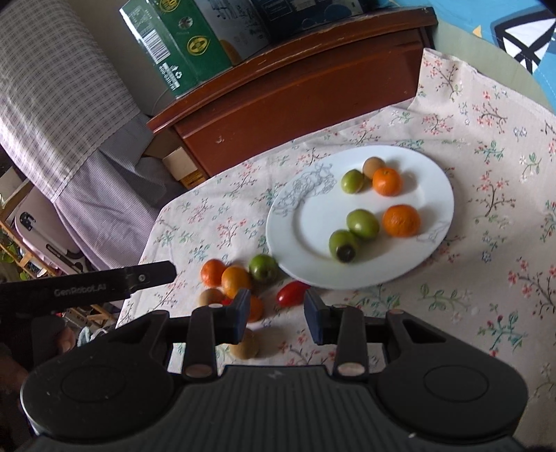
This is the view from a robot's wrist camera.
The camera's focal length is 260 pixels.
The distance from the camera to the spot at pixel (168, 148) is 25 in.
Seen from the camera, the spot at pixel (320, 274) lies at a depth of 9 in.
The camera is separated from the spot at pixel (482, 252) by 7 in.
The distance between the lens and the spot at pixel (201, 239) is 15 in.
